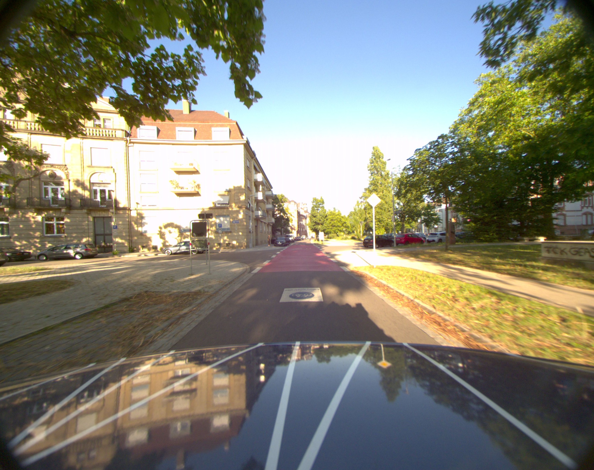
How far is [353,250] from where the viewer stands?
62.5ft

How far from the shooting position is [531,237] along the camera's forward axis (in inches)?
681

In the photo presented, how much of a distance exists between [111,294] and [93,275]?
4795 millimetres

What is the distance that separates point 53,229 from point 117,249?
23.8 ft

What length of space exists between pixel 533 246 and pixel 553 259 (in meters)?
8.69

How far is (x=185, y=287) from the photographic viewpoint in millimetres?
6907

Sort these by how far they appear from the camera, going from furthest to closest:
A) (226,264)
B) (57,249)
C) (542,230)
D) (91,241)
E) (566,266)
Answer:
(91,241)
(57,249)
(542,230)
(226,264)
(566,266)

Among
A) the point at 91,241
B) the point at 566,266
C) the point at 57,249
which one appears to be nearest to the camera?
the point at 566,266

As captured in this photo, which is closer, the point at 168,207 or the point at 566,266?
the point at 566,266

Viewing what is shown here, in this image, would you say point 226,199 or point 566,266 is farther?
point 226,199

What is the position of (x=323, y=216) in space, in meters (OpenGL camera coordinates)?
(5.29, 4.34, -43.25)

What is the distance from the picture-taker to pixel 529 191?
16495mm

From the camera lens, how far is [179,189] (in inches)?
1012

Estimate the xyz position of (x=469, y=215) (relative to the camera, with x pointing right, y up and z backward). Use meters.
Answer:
(15.92, 2.06, -19.38)

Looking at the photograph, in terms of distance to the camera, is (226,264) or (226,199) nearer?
(226,264)

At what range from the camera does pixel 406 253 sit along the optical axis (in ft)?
46.2

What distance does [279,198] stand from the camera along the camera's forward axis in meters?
56.3

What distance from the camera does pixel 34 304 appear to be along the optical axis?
533cm

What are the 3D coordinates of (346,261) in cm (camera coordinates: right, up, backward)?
(288, -142, -1246)

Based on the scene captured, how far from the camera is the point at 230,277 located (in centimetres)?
863

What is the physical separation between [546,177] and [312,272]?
2306 cm

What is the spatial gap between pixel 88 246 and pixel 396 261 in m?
29.1

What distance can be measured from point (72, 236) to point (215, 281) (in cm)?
2826
